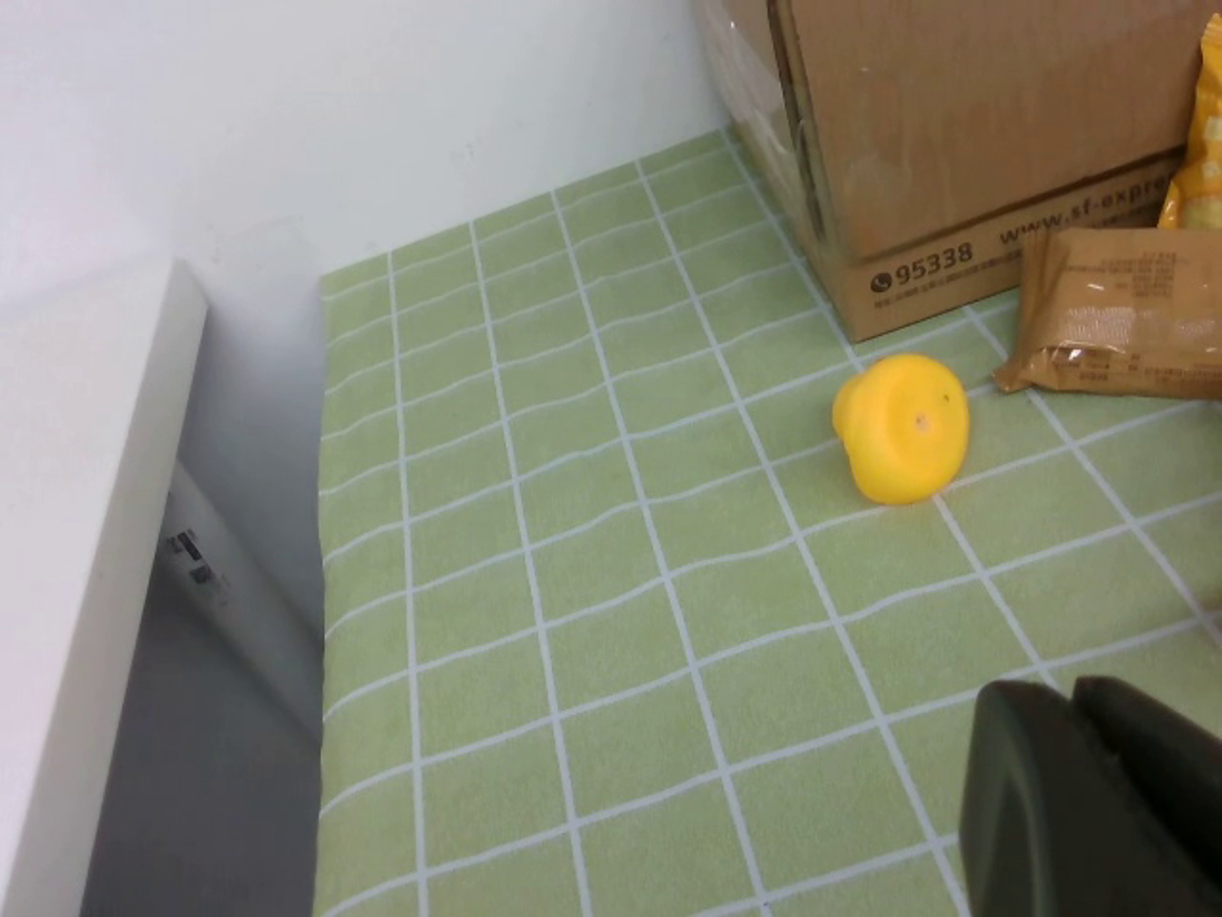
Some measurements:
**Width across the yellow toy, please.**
4.4cm

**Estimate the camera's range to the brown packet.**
39.1cm

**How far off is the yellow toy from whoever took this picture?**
38.3cm

